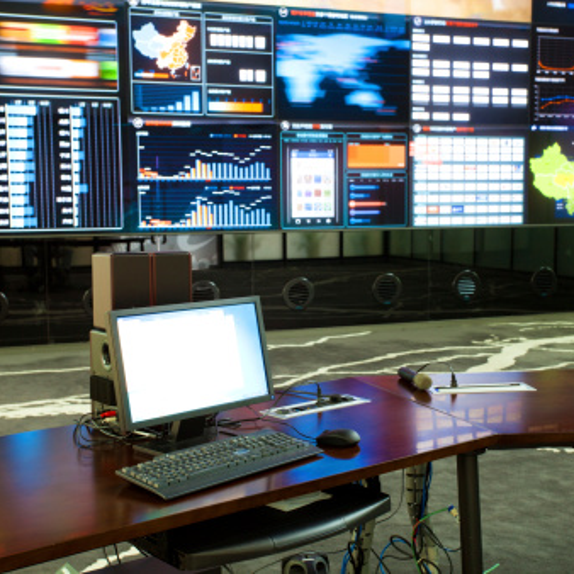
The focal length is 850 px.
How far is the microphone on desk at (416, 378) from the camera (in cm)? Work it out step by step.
Edge pixels: (397, 372), (432, 384)
Actual size ≈ 12.0 cm
Apparent size = √((432 − 397)² + (384 − 372)²) = 37 px
Distance = focal length × actual size / apparent size = 850 × 12.0 / 37 = 275.7 cm
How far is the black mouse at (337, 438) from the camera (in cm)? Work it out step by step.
Edge pixels: (315, 438), (360, 438)
Actual size ≈ 11.2 cm
Apparent size = 360 − 315 = 45 px
Distance = focal length × actual size / apparent size = 850 × 11.2 / 45 = 211.6 cm
